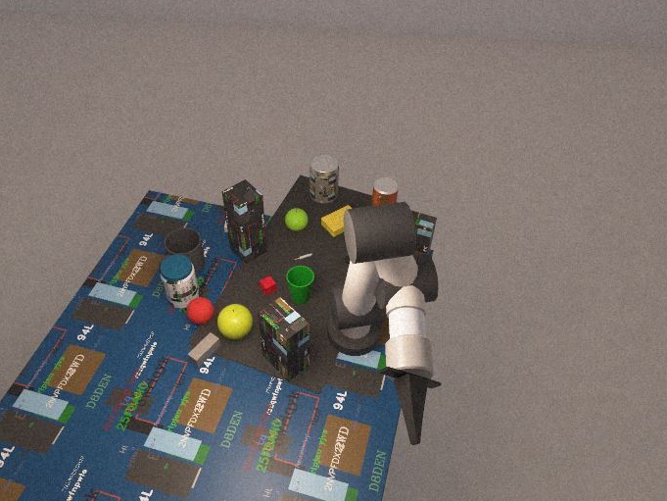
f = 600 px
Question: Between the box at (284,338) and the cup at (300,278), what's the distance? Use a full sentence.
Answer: The segment joining the box at (284,338) and the cup at (300,278) has a length of 0.28 m.

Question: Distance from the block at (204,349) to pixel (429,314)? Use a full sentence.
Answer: The distance separating pixel (429,314) and the block at (204,349) is roughly 1.32 m.

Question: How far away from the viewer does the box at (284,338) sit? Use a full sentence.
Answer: The box at (284,338) has a depth from the camera of 1.20 m.

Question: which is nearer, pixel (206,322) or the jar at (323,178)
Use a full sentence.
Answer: Of pixel (206,322) and the jar at (323,178), the shallower in depth is pixel (206,322).

